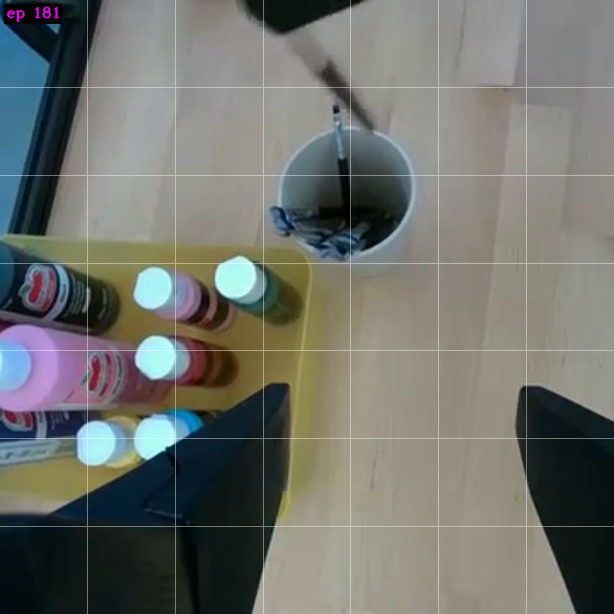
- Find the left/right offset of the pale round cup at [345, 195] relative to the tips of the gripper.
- Left: 1.5 cm
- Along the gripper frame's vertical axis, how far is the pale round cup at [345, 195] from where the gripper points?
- Up: 0.3 cm
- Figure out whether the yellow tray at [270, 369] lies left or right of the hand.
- Left
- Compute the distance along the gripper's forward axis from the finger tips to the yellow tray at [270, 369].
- Around 29.3 cm
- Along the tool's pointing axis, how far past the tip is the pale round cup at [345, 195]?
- Around 27.7 cm
